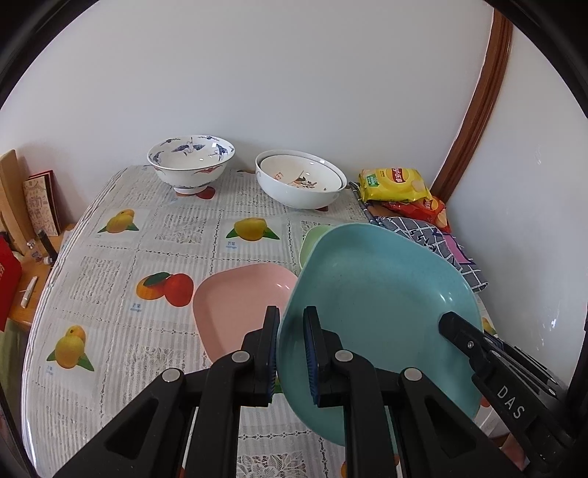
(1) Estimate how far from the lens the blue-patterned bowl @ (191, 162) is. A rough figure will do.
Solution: Depth: 18 in.
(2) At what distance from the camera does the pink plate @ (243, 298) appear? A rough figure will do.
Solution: Maybe 11 in.
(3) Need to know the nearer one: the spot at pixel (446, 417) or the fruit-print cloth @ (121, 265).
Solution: The spot at pixel (446, 417) is the nearer one.
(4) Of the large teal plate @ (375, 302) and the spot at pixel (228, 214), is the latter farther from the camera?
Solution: yep
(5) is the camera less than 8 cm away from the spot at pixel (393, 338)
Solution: nope
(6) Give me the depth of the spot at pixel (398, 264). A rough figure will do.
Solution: 6 in, roughly.
